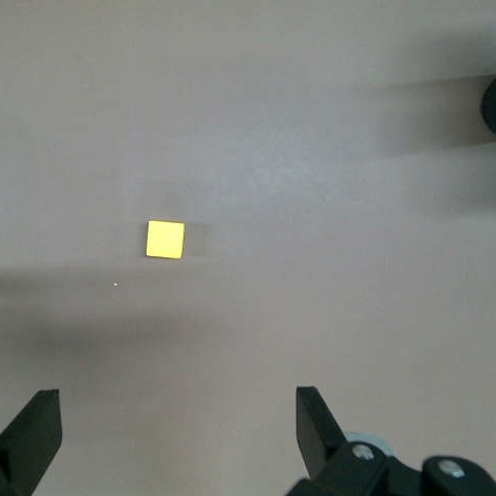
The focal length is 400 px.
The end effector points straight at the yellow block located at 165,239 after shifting 3.9 centimetres left and 2.9 centimetres up.
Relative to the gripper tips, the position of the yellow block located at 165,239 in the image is higher.
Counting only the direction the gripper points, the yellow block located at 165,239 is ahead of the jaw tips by 38.8 centimetres.
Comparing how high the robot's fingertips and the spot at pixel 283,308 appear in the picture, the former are lower.
